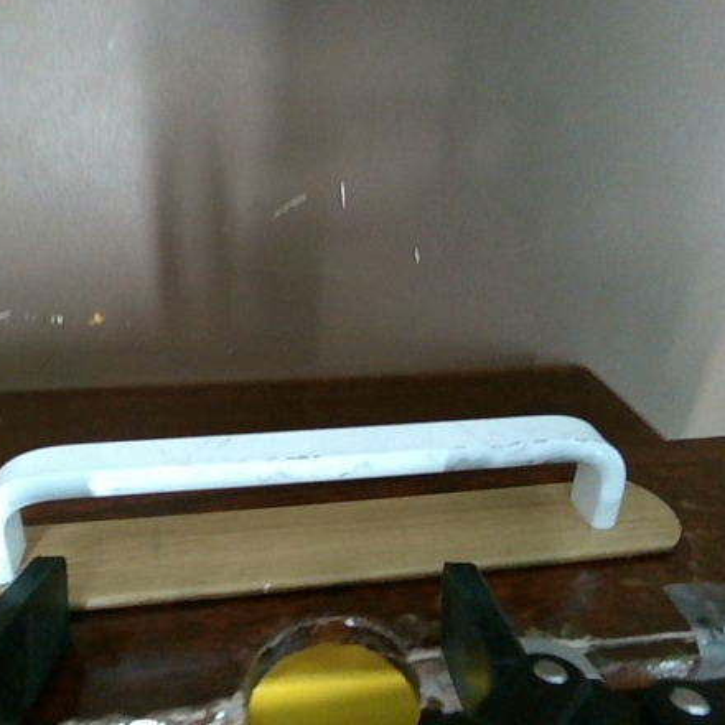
Q: Is the white bar handle seen at (307, 458) rightward of where the gripper currently is?
A: yes
